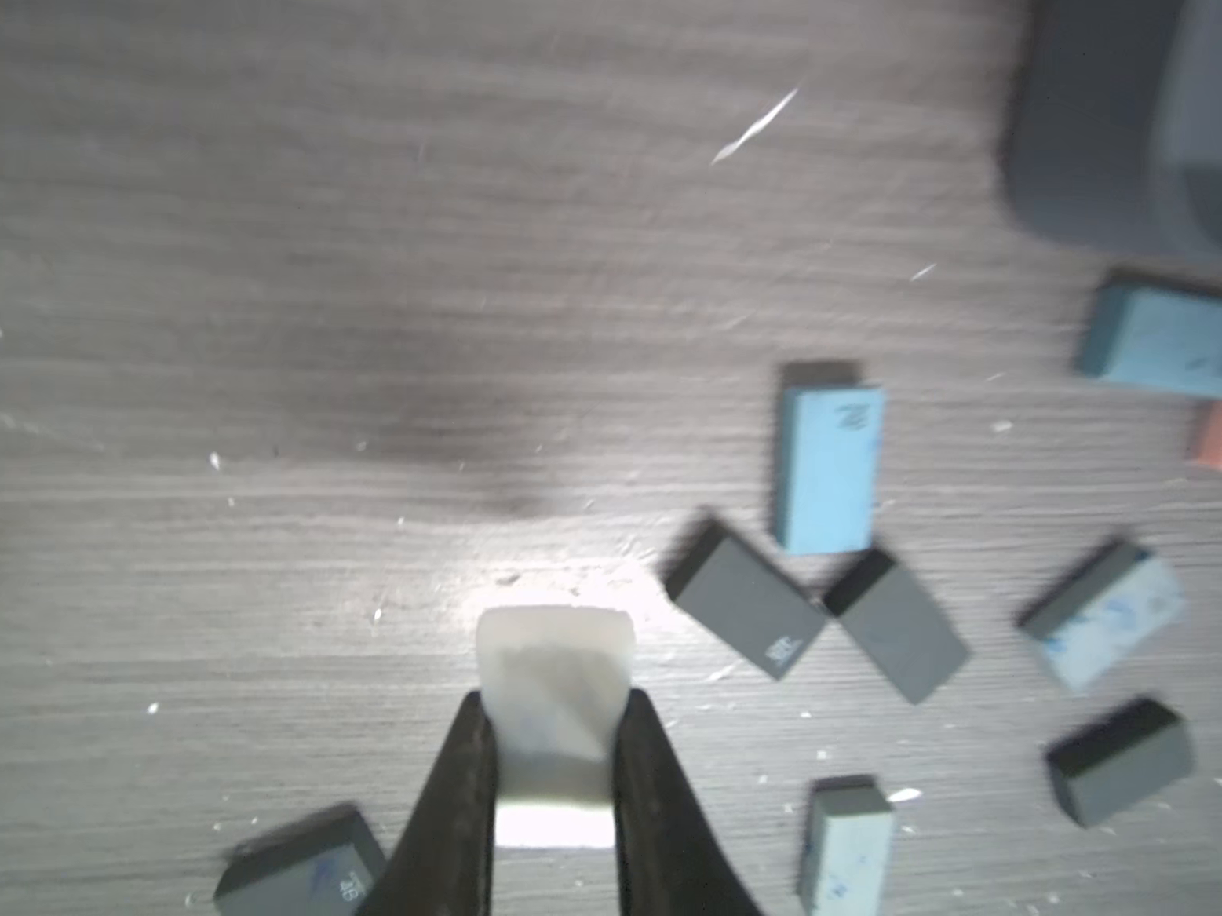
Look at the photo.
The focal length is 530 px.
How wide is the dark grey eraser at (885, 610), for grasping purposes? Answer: About 2.5 cm.
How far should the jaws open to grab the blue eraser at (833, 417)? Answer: About 2.6 cm.
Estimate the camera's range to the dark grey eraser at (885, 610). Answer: About 15.5 cm.
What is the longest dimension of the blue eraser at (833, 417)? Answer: About 4.4 cm.
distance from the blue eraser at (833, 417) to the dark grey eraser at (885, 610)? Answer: About 6.0 cm.
